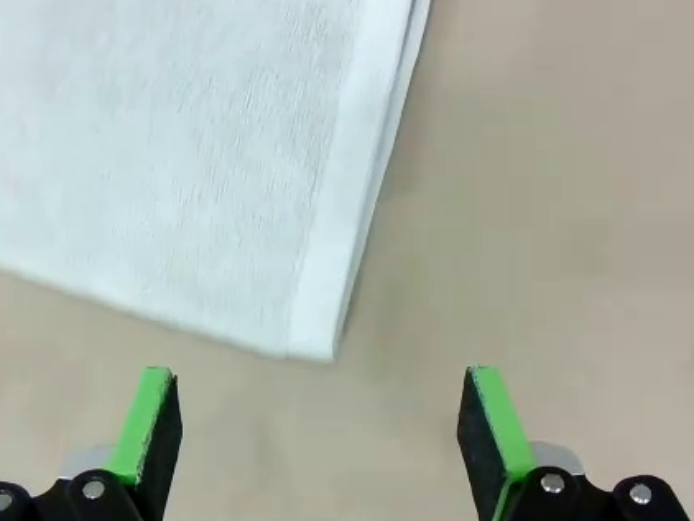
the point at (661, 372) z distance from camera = 23.3 cm.
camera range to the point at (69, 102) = 22.5 cm.
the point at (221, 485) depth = 26.8 cm.
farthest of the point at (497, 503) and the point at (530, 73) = The point at (530, 73).
